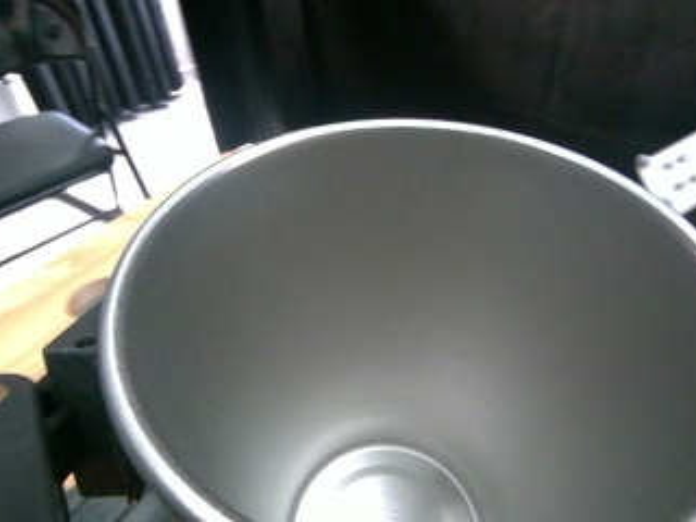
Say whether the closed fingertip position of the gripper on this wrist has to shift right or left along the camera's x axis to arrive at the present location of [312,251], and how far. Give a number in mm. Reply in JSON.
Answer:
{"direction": "left", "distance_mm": 17}

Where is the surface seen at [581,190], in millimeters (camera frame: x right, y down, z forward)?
(35, -10, 69)

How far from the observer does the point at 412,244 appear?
0.280 ft

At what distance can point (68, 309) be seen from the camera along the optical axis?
378mm

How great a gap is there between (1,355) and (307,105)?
1.295 meters

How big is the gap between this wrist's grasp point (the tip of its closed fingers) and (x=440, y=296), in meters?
0.026

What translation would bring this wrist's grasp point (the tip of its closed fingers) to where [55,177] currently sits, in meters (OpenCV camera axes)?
(-0.585, -0.172, 0.816)

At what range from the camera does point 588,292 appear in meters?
0.072

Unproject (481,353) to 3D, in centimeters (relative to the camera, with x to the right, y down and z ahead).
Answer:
(2.5, 1.7, 8.8)

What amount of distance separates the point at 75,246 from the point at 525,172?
464 millimetres

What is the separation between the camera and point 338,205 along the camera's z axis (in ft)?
0.262

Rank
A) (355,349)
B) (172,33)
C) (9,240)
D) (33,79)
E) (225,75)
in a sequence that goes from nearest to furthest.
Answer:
(355,349)
(225,75)
(9,240)
(33,79)
(172,33)

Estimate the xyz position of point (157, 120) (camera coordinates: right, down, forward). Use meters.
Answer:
(-0.818, -0.604, 2.038)

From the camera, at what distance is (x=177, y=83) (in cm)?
216.5

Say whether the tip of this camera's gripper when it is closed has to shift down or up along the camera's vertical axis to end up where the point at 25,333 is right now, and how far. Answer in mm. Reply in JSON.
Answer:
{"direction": "down", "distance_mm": 48}

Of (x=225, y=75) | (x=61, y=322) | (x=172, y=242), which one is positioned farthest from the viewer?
(x=225, y=75)

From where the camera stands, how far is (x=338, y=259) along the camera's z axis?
8.5 centimetres

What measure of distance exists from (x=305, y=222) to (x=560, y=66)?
1185mm

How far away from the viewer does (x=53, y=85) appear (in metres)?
1.754

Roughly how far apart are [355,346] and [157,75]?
2314 millimetres

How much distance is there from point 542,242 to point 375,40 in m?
1.351

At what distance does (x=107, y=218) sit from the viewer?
155.5 cm

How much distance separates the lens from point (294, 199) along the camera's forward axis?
7.6 centimetres

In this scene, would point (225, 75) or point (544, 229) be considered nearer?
point (544, 229)

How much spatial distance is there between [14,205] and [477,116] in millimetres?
1072

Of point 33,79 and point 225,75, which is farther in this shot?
point 33,79
